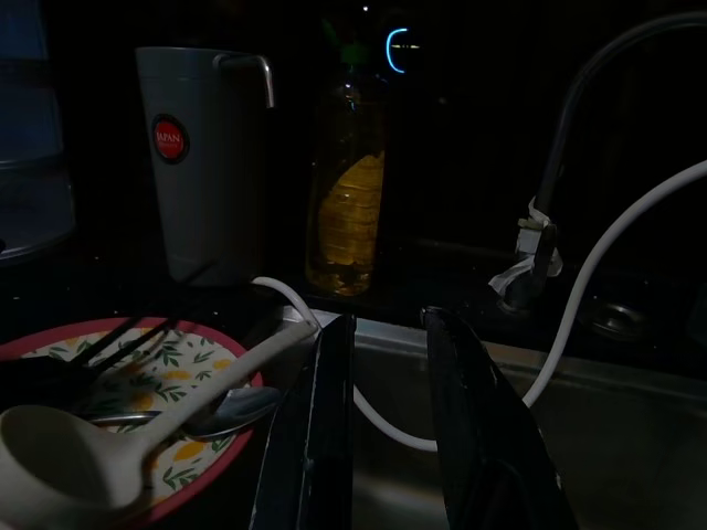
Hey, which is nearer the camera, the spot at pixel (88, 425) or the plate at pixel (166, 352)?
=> the spot at pixel (88, 425)
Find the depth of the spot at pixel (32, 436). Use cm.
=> roughly 21.3 centimetres
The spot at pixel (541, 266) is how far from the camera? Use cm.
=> roughly 42.6 centimetres
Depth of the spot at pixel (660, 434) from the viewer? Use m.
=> roughly 0.432 metres
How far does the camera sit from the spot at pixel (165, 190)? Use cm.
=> roughly 44.8 centimetres
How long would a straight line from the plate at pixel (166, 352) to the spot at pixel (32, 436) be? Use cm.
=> roughly 14.5 centimetres
